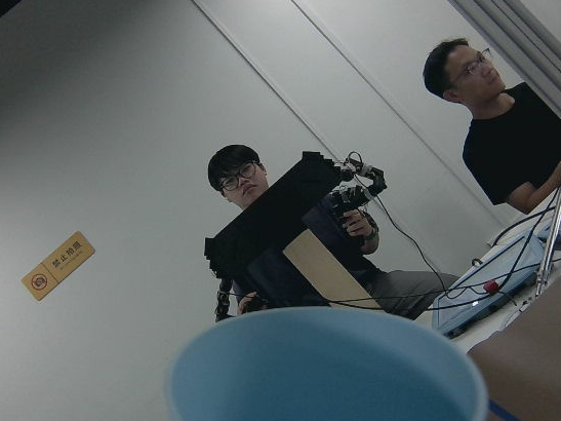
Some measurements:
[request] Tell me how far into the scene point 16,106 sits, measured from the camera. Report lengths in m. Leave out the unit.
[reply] 2.70
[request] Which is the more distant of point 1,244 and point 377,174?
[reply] point 1,244
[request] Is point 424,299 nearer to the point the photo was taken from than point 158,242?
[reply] yes
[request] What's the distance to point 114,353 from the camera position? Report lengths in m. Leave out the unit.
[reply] 2.52
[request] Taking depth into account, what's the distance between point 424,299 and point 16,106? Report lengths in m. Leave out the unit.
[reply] 2.46
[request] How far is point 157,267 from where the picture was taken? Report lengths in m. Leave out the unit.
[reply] 2.59
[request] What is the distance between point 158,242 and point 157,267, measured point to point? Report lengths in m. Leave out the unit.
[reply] 0.13
